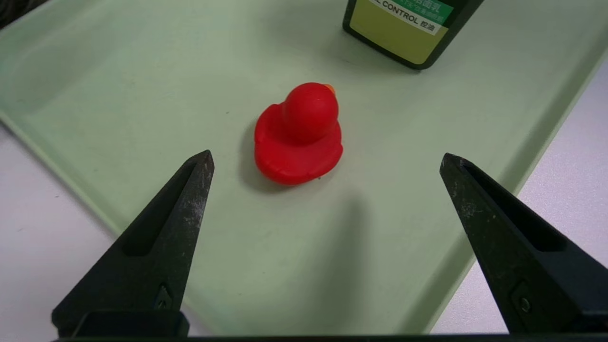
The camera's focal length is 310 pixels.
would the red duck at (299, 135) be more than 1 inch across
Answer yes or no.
yes

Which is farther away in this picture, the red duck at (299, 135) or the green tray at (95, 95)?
the green tray

